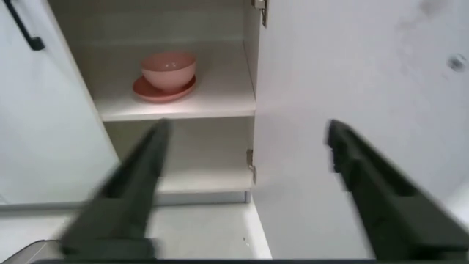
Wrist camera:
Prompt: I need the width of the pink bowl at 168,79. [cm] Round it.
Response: The true width of the pink bowl at 168,79 is 12 cm.

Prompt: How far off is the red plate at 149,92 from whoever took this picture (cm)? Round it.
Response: From the lens, the red plate at 149,92 is about 59 cm away.

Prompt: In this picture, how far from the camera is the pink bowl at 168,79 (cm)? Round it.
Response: The z-distance from the camera to the pink bowl at 168,79 is 57 cm.

